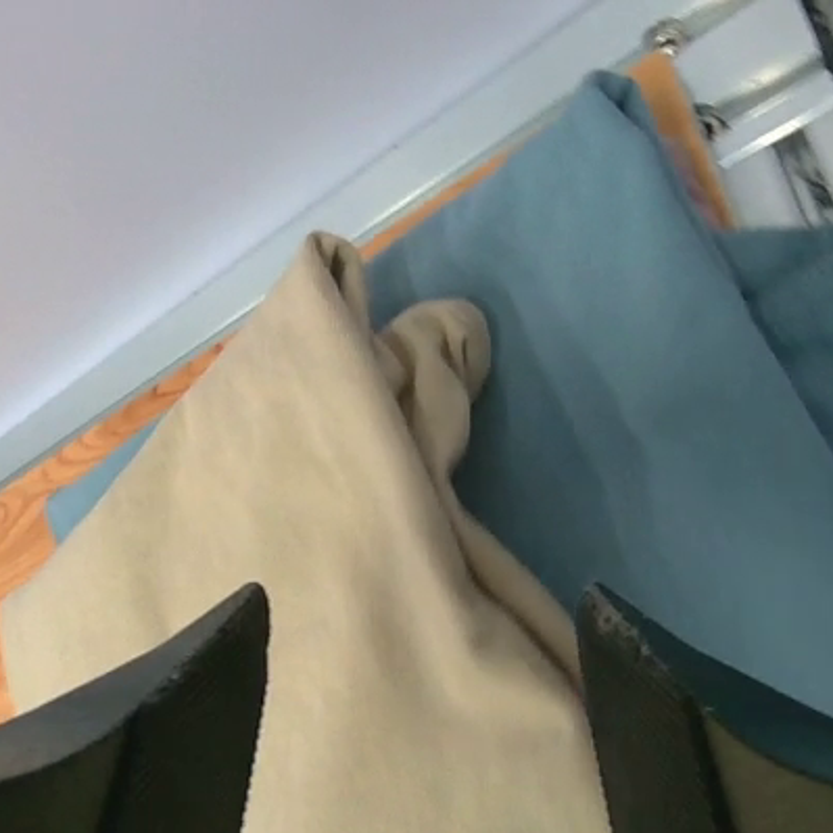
Going by the photo, to move the grey-blue t-shirt at x=671, y=481 to where the beige t-shirt at x=297, y=712 is, would you go right or left? Format: JSON
Answer:
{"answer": "left"}
The grey-blue t-shirt at x=671, y=481 doesn't move. Which direction in the frame, up or down, does the beige t-shirt at x=297, y=712 have to travel to reach it? Format: JSON
Answer:
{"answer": "up"}
